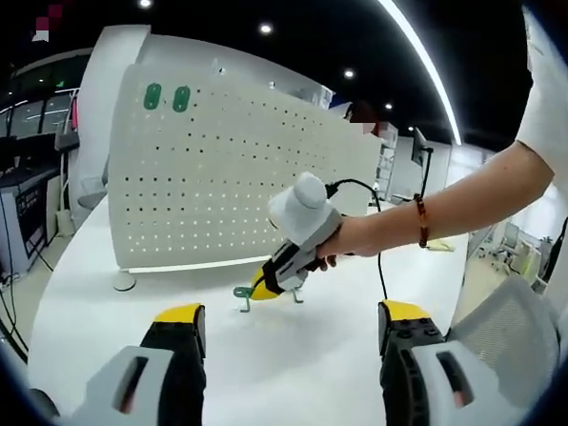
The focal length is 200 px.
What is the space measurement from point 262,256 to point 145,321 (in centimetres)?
30.3

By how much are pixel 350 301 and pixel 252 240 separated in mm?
242

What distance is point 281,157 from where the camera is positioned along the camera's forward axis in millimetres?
407

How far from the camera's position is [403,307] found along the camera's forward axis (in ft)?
0.293

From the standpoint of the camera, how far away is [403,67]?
214.2 centimetres

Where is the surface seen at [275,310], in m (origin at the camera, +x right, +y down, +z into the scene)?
(-0.014, 0.162, 0.309)

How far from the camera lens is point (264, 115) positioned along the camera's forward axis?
1.161ft

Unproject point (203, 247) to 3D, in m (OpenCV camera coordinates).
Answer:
(-0.159, 0.068, 0.372)

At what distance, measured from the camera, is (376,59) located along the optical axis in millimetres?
2211

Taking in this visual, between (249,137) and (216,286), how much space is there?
0.280 metres

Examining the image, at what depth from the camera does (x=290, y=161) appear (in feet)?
1.386

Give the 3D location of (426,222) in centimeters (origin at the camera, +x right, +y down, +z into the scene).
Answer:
(15.4, 1.1, 17.9)

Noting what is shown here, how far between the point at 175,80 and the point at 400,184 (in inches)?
217.16

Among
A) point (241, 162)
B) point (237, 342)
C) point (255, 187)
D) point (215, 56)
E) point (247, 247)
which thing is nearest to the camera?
point (237, 342)

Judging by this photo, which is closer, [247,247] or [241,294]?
[241,294]

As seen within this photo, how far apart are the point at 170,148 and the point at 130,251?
7.84 inches

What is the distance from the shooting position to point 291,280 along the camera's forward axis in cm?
24.8

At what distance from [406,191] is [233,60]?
4853mm

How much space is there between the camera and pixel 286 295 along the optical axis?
0.351 metres

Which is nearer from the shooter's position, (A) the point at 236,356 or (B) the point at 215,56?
(A) the point at 236,356

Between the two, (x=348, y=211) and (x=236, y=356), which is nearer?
(x=236, y=356)

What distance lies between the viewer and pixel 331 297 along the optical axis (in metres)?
0.360

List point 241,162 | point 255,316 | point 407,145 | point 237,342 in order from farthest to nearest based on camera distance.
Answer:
point 407,145 > point 241,162 > point 255,316 > point 237,342
